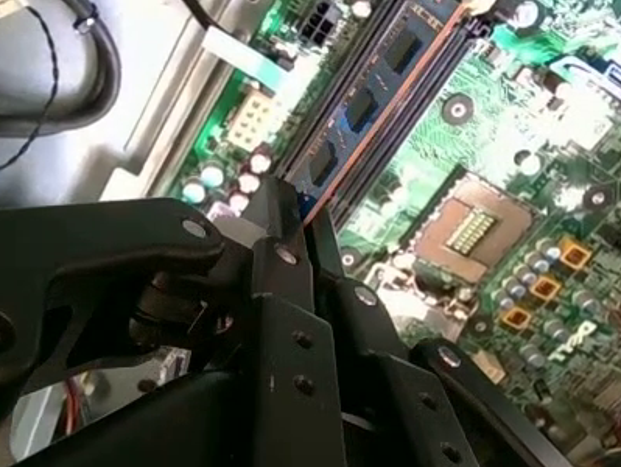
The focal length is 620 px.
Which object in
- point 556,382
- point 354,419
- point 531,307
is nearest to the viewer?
point 354,419

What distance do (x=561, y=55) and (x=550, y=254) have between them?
0.085 metres

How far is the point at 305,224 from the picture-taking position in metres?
0.148

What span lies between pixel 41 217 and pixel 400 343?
2.66 inches

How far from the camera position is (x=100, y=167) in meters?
0.245

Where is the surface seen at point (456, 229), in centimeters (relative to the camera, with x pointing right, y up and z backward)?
(6.0, 0.2, -26.0)

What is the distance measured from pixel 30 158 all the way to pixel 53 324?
0.568ft

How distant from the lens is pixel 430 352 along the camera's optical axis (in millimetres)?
119

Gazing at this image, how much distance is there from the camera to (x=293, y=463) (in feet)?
0.223

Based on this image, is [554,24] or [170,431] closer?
[170,431]

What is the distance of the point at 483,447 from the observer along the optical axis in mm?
106

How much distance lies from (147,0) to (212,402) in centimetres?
17.7

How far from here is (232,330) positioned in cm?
10.3

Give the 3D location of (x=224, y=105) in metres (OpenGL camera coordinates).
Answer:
(-0.031, 0.047, -0.224)

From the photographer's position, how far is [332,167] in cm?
15.9

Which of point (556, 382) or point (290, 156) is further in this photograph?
point (556, 382)

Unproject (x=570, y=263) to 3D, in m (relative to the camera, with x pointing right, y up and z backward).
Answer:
(0.109, -0.013, -0.266)

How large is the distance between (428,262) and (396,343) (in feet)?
0.502

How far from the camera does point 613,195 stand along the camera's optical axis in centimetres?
26.1

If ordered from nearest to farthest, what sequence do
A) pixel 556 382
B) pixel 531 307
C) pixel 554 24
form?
pixel 554 24, pixel 531 307, pixel 556 382

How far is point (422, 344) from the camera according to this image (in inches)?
4.76

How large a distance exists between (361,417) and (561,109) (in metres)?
0.184

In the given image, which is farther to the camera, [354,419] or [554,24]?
[554,24]
